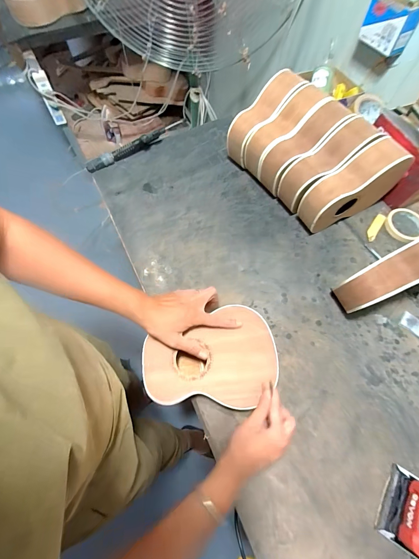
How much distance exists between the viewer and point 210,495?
0.36 meters

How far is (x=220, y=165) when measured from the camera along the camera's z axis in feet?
2.44

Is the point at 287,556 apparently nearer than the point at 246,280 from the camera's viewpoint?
Yes

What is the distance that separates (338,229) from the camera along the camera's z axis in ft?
2.21

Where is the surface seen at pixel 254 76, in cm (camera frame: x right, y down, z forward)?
(20.0, -91.0, 117.3)

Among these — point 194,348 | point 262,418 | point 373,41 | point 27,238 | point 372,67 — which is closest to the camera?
point 27,238

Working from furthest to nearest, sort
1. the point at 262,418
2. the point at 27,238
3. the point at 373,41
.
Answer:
1. the point at 373,41
2. the point at 262,418
3. the point at 27,238

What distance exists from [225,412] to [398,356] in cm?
37.4

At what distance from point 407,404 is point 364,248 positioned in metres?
0.34

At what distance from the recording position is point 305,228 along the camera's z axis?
67.0 centimetres

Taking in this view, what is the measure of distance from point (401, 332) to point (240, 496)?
17.77 inches

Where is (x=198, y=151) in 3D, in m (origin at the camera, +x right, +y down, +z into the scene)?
(-0.031, -0.372, 0.769)

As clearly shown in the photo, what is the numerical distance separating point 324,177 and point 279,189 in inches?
4.26

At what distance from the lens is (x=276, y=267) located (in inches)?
24.75

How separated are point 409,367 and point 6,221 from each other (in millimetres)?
740

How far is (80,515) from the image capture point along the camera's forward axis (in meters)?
0.40

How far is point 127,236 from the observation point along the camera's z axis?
65.3 cm

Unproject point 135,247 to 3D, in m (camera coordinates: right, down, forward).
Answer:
(-0.178, -0.078, 0.636)

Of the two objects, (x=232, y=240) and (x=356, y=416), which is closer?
(x=356, y=416)

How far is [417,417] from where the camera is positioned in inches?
20.17

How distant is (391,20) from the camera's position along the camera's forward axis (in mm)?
585

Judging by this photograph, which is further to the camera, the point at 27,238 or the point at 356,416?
the point at 356,416

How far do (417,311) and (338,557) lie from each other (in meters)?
0.47
